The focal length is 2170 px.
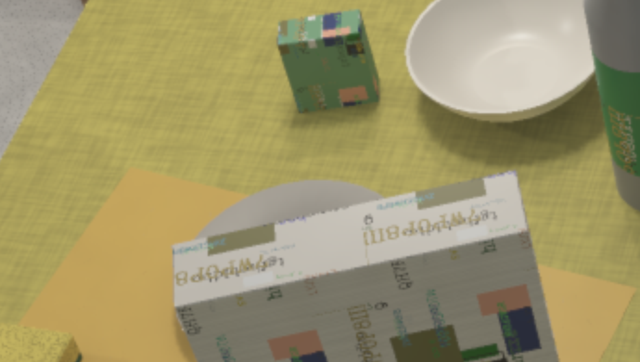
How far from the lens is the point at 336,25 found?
1.736 metres

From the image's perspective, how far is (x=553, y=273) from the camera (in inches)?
63.40

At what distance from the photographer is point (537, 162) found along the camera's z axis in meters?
1.693

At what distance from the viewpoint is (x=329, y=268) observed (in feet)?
4.198

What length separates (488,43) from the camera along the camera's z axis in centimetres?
178.9

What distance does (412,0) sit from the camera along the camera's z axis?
185.6 centimetres

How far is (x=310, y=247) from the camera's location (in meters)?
1.294

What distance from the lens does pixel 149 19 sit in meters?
1.916

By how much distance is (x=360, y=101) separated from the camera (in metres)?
1.778
